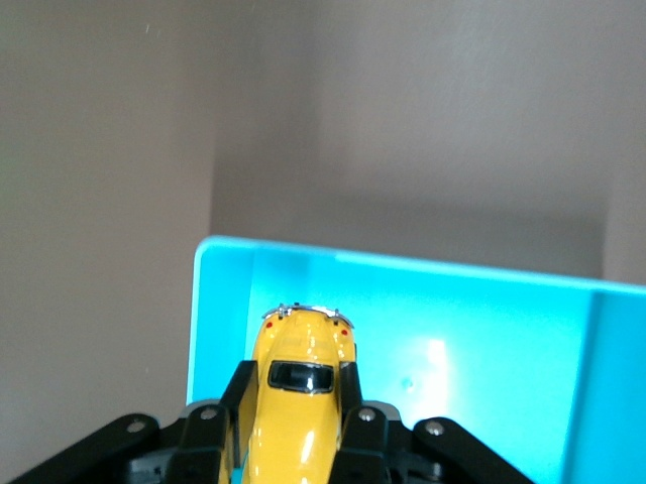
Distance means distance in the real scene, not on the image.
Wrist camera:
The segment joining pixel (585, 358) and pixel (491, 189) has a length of 165 mm.
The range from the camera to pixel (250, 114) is 341 mm.
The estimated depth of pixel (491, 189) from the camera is 327 mm.
